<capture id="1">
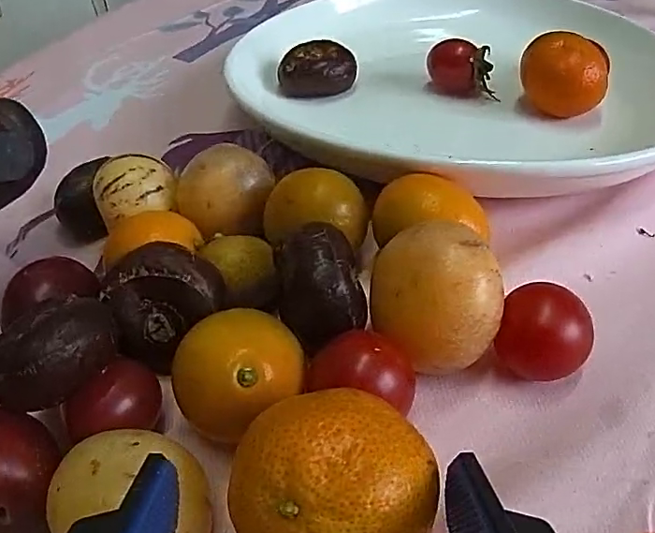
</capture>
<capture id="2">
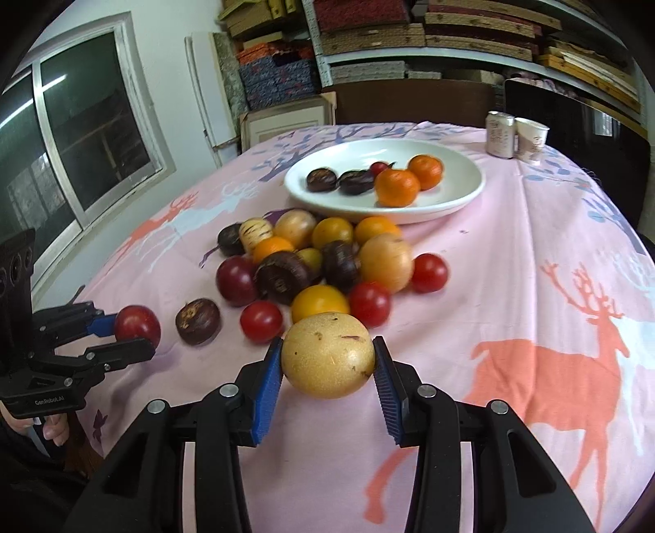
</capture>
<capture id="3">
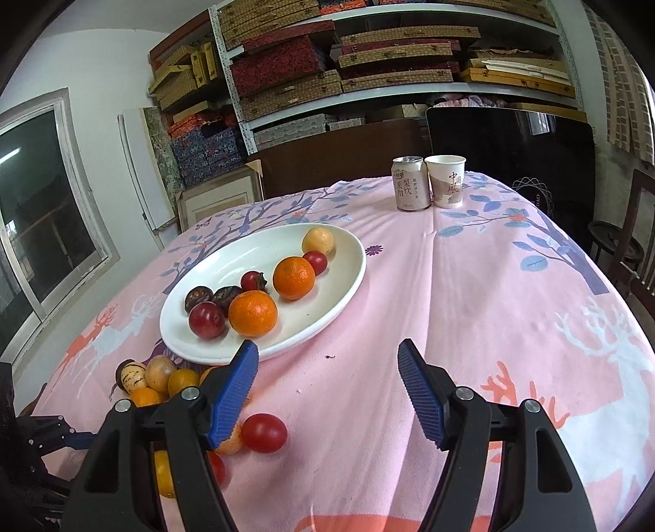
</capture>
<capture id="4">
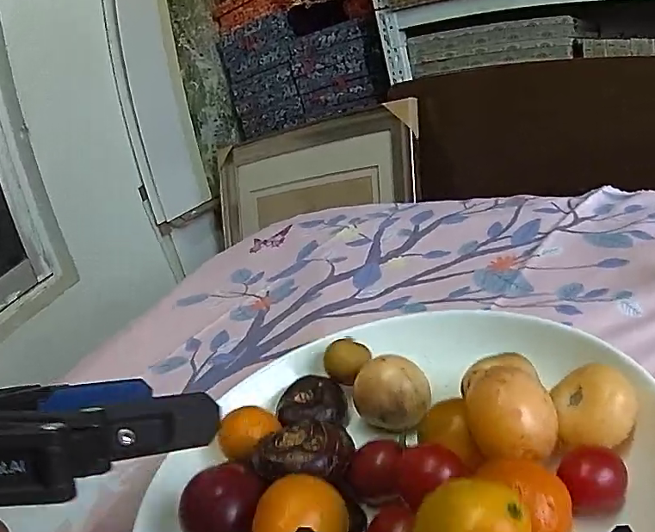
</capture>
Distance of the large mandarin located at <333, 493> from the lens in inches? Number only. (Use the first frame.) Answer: 4.1
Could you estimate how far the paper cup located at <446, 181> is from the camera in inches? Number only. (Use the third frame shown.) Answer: 14.1
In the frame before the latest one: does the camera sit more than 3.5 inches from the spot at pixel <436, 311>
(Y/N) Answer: Y
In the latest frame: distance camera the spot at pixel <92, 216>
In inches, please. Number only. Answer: 54.3
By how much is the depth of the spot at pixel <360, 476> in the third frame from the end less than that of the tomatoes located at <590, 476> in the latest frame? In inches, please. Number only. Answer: 3.0
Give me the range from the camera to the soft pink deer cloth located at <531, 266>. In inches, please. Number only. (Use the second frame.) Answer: 6.7
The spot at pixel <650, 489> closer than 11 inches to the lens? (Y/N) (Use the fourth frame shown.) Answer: Y
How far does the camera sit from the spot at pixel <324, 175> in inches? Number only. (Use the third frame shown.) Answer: 46.4
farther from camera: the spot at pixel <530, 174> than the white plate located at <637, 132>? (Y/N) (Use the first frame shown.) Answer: N
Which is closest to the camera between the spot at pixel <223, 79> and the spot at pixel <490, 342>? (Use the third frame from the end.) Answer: spot at pixel <490, 342>
